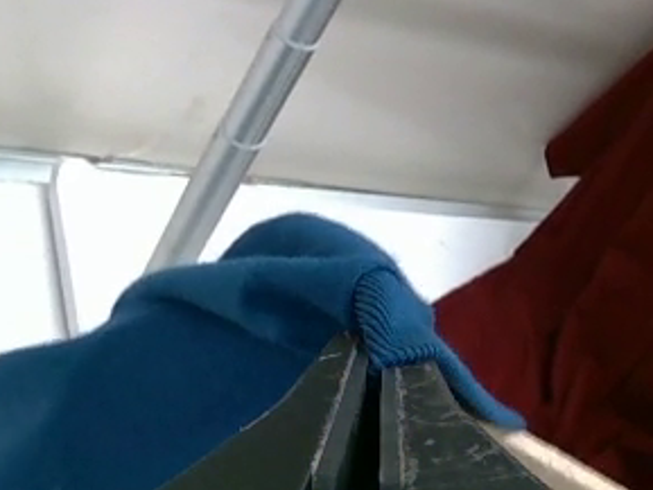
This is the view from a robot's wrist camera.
distance camera to the surface at [392, 179]: 86.9 centimetres
depth reading for the surface at [428, 242]: 83.3 centimetres
larger camera distance the surface at [638, 71] or the surface at [91, 240]: The surface at [638, 71]
further back: the surface at [416, 432] or the surface at [584, 353]: The surface at [584, 353]
camera-to-surface at [254, 193] distance: 78.6 centimetres
Euclidean distance the surface at [584, 353] to the surface at [416, 432]: 70.3 centimetres
